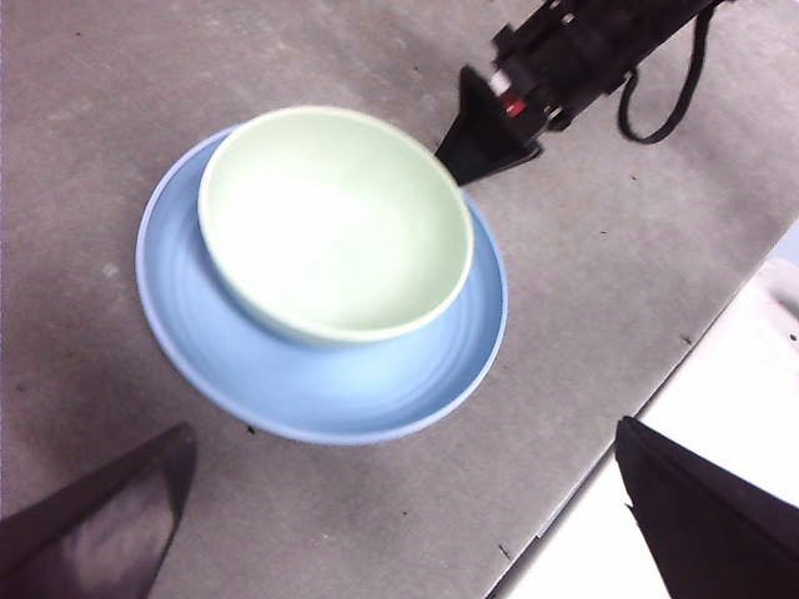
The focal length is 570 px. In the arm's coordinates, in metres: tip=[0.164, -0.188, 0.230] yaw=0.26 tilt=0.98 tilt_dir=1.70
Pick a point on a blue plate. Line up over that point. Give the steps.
Blue plate: at (378, 392)
Spot straight below the gripper: (334, 588)
Offset right in the picture ~ 0.014 m
Offset up in the picture ~ 0.092 m
Picture right, in the arm's axes = (cos(yaw), sin(yaw)) = (cos(0.26), sin(0.26)) = (0.966, 0.257)
Picture up, in the arm's axes = (-sin(yaw), cos(yaw)) = (-0.257, 0.966)
Move = offset right * picture right + offset up * picture up = 0.014 * (0.966, 0.257) + 0.092 * (-0.257, 0.966) = (-0.010, 0.092) m
New position = tip + move = (0.164, -0.188) + (-0.010, 0.092) = (0.154, -0.096) m
Distance to move = sqrt((-0.010)**2 + 0.092**2) = 0.093 m
Lined up before moving (within 0.02 m)? 0.093 >= 0.02, so no
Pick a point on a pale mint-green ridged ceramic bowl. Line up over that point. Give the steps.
Pale mint-green ridged ceramic bowl: at (337, 225)
Spot straight below the gripper: (334, 588)
Offset right in the picture ~ -0.017 m
Offset up in the picture ~ 0.189 m
Picture right, in the arm's axes = (cos(yaw), sin(yaw)) = (cos(0.26), sin(0.26)) = (0.966, 0.257)
Picture up, in the arm's axes = (-sin(yaw), cos(yaw)) = (-0.257, 0.966)
Move = offset right * picture right + offset up * picture up = -0.017 * (0.966, 0.257) + 0.189 * (-0.257, 0.966) = (-0.065, 0.178) m
New position = tip + move = (0.164, -0.188) + (-0.065, 0.178) = (0.099, -0.010) m
Distance to move = sqrt((-0.065)**2 + 0.178**2) = 0.189 m
Lined up before moving (within 0.02 m)? 0.189 >= 0.02, so no
